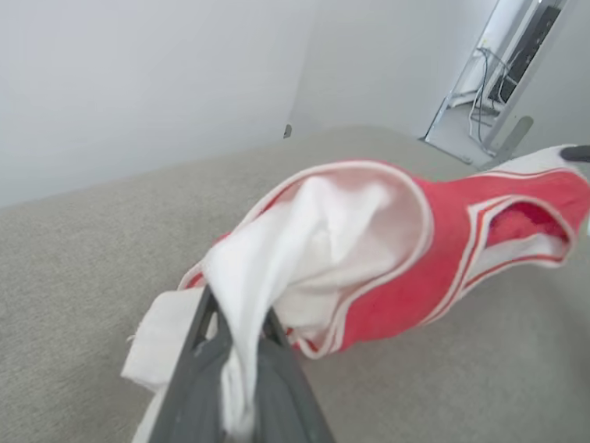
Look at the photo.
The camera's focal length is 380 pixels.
Q1. I'd like the distance from the camera to the point at (98, 22).
Options: 22.0 cm | 39.1 cm | 69.6 cm
A1. 39.1 cm

Q2. I'd like the distance from the camera to the point at (233, 145).
Options: 122.3 cm | 68.1 cm
A2. 68.1 cm

Q3. I'd like the distance from the camera to the point at (8, 200).
Options: 23.8 cm | 40.6 cm
A3. 40.6 cm

Q4. I'd like the distance from the camera to the point at (513, 423).
Options: 28.7 cm | 14.7 cm
A4. 28.7 cm

Q5. I'd like the distance from the camera to the point at (70, 81).
Options: 187.6 cm | 86.5 cm | 39.9 cm
A5. 39.9 cm

Q6. I'd like the distance from the camera to the point at (213, 348).
Options: 14.9 cm | 10.4 cm | 21.4 cm | 7.3 cm
A6. 7.3 cm

Q7. If you stretched a string from the point at (213, 348) straight to the point at (233, 145), how long would it be?
Options: 63.6 cm | 136.7 cm
A7. 63.6 cm

